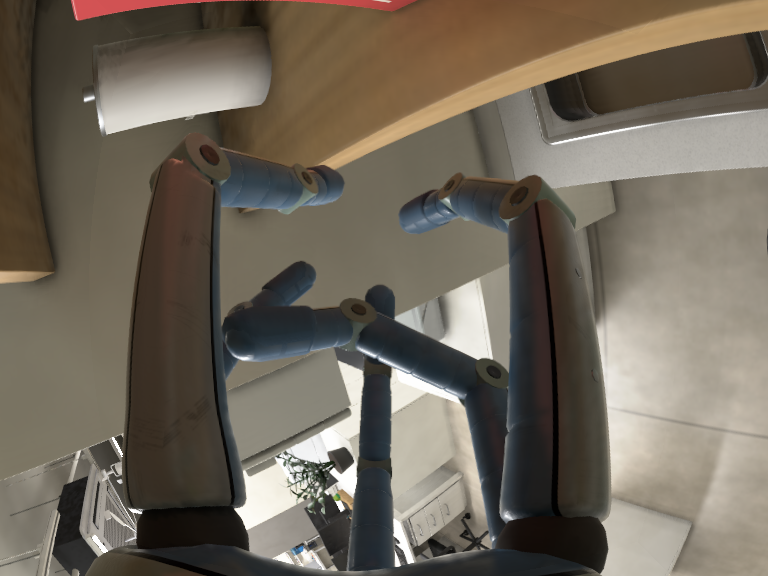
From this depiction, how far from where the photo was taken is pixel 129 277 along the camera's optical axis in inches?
17.27

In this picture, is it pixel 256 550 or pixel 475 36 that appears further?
pixel 256 550

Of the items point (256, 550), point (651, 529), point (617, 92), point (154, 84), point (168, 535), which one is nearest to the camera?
point (168, 535)

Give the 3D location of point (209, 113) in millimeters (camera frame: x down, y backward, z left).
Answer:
(-267, -488, 267)

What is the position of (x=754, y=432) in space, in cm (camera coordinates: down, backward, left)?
(63.5, -98.1, -162.8)

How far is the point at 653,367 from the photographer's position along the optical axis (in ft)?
4.567

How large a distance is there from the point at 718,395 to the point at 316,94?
185.0 centimetres

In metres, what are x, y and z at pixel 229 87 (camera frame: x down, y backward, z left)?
(-0.189, -0.299, 0.146)

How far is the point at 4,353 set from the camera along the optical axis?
0.323m

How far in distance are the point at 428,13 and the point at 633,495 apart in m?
2.409

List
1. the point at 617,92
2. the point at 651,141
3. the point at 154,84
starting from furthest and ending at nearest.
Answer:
the point at 617,92 > the point at 651,141 > the point at 154,84

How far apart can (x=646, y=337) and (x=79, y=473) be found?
5.879m

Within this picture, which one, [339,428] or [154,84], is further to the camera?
[339,428]

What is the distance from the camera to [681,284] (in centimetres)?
120.2

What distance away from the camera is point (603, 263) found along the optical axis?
1.488 metres

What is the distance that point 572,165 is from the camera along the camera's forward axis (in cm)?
66.9

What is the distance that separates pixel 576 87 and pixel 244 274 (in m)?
0.825

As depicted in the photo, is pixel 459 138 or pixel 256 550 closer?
pixel 459 138

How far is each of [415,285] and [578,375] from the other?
685mm

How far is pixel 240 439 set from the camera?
0.551 meters

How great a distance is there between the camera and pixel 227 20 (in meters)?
0.370

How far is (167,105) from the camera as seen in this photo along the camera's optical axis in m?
0.274

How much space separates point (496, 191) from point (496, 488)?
76 millimetres
